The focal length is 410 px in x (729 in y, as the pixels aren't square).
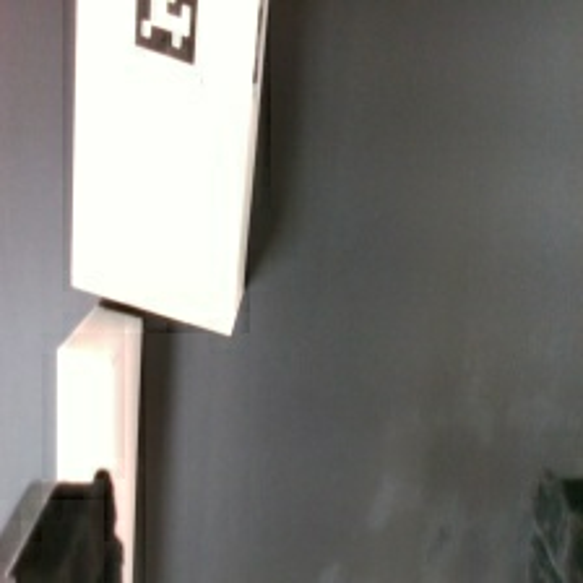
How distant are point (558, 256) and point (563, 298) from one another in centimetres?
1.1

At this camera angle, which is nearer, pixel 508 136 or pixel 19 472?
pixel 508 136

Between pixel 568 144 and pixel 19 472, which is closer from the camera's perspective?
pixel 568 144

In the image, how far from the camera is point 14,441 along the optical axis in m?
0.193

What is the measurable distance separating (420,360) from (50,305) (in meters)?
0.164

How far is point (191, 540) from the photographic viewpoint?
0.652ft

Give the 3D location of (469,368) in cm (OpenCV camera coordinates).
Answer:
(7.7, 2.0, 18.2)

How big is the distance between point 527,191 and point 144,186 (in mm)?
150

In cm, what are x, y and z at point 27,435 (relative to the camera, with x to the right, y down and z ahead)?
(-12.5, 3.9, 19.2)

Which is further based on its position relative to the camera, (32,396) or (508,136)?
(32,396)

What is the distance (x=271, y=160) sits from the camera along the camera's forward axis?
0.170 meters

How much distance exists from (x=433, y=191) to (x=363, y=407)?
0.061m

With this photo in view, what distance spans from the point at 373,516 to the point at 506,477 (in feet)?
0.201

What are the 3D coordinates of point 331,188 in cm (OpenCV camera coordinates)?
(1.5, -2.3, 17.2)

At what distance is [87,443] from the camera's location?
159 mm

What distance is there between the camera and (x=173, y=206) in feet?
0.464

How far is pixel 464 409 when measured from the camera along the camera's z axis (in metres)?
0.185

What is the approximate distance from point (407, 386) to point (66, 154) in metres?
0.157

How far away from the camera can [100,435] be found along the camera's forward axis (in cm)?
15.9

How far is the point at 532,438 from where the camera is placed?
18.6 centimetres

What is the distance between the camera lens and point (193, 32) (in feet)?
0.442
